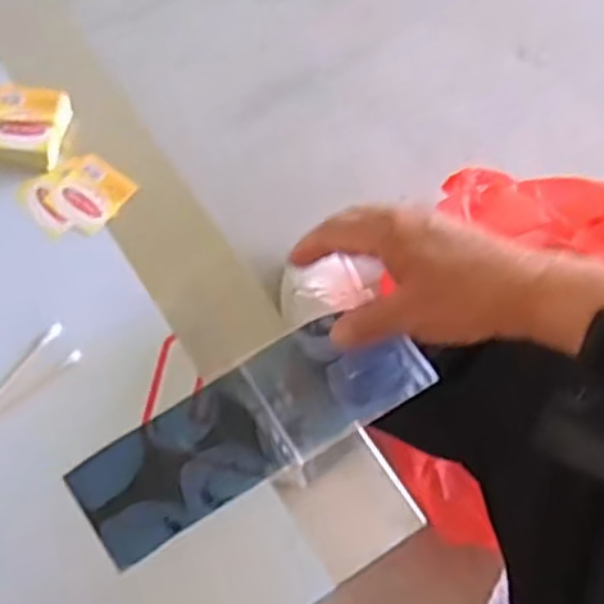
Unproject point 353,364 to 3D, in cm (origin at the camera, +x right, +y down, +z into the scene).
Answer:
(2.8, 3.5, 46.9)

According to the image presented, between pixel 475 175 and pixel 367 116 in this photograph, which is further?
pixel 367 116

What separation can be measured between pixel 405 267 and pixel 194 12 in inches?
32.56

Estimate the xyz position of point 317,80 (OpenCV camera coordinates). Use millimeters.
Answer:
(20, -299, 1125)

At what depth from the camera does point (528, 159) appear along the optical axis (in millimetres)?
1110

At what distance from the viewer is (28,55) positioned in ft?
1.75

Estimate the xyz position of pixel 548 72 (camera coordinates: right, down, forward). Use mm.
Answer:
(335, -313, 1159)

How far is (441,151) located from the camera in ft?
3.39

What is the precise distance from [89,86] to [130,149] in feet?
0.18

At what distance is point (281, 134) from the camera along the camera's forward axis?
1091 millimetres

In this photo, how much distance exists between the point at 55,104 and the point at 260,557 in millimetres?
291

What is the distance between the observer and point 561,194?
35.06 inches

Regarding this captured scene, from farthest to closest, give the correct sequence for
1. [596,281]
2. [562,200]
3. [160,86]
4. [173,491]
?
[160,86] → [562,200] → [173,491] → [596,281]

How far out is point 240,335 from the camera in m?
0.48

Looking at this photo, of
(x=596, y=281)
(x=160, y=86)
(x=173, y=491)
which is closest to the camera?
(x=596, y=281)

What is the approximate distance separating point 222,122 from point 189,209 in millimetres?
605

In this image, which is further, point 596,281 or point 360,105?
point 360,105

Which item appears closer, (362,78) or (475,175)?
(475,175)

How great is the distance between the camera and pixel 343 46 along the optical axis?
3.757 ft

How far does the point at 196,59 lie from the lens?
109.4 centimetres

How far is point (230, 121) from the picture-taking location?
1080 mm

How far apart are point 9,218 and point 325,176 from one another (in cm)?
63.3
